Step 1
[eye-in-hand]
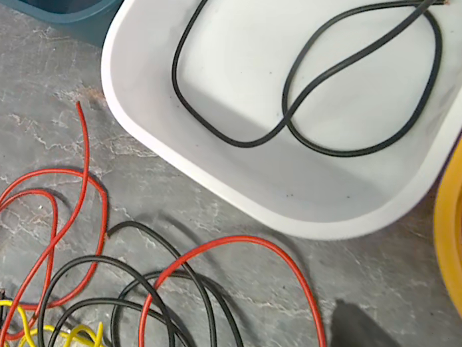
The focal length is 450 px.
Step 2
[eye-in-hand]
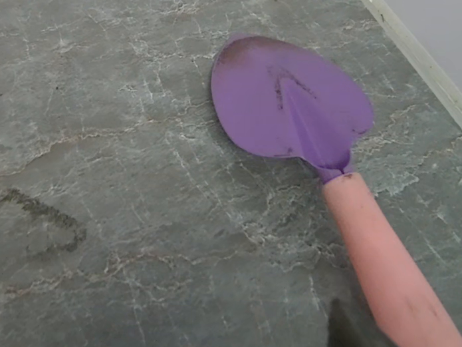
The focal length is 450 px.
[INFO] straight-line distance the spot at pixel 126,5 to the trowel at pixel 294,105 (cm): 12.6
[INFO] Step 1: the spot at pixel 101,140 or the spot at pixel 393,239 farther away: spot at pixel 101,140
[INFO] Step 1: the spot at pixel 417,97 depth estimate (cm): 25.3
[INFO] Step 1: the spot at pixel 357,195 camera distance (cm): 25.0
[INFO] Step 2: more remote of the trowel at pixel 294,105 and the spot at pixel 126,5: spot at pixel 126,5
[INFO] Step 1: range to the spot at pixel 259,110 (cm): 27.1
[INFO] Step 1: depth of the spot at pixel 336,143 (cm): 25.8
